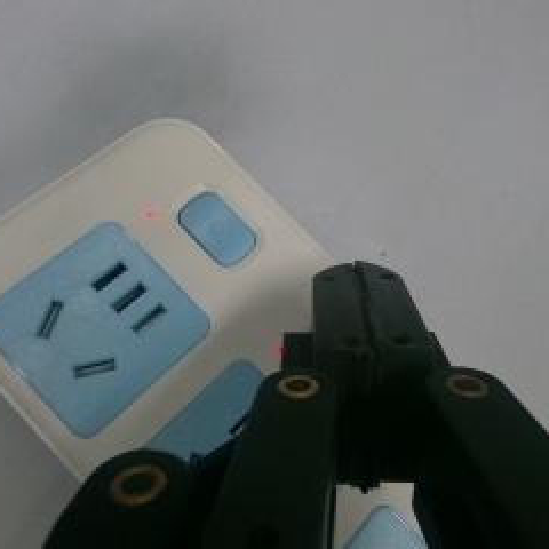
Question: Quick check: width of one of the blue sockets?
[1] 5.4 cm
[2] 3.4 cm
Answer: [2] 3.4 cm

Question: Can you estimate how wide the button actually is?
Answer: 1.2 cm

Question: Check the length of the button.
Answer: 1.9 cm

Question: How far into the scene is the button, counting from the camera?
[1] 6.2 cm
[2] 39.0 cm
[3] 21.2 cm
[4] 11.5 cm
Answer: [4] 11.5 cm

